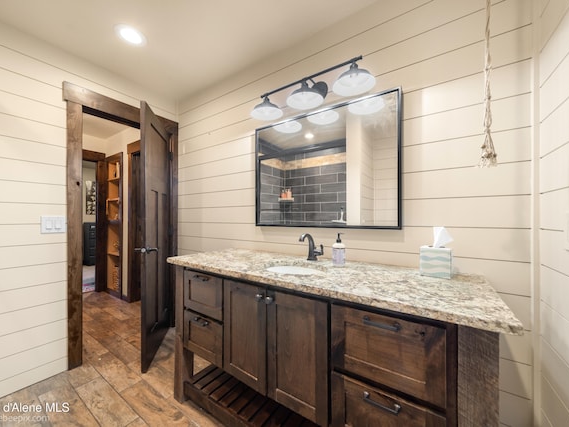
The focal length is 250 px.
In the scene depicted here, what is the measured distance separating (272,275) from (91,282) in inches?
184

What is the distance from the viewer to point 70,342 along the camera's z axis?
2039mm

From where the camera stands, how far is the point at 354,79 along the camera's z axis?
149 centimetres

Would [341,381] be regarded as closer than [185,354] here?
Yes

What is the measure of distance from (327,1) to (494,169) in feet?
4.63

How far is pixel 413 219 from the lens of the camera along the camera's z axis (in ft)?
4.84

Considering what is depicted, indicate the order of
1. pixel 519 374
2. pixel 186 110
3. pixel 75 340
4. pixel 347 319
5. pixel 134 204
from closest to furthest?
1. pixel 347 319
2. pixel 519 374
3. pixel 75 340
4. pixel 186 110
5. pixel 134 204

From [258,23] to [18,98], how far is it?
5.90 feet

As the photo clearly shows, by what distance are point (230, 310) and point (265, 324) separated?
249 millimetres

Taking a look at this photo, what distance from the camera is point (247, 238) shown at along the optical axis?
7.43 ft

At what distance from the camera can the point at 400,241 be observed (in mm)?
1515

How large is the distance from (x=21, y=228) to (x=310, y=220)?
6.83ft

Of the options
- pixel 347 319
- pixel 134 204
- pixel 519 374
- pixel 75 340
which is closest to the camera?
pixel 347 319

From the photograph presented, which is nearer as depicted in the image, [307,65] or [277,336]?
[277,336]

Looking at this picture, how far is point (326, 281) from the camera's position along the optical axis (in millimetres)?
1159

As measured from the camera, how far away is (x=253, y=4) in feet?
5.37

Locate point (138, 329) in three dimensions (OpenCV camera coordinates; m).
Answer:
(-1.54, 1.23, 2.71)

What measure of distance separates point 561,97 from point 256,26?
1.77m

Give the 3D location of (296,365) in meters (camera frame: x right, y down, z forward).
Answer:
(0.06, 0.69, 1.16)

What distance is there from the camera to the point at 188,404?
166 cm

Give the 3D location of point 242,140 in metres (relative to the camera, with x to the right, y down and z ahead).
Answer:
(-0.38, -0.66, 2.30)

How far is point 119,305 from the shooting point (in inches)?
132

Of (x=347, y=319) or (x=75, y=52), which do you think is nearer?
(x=347, y=319)
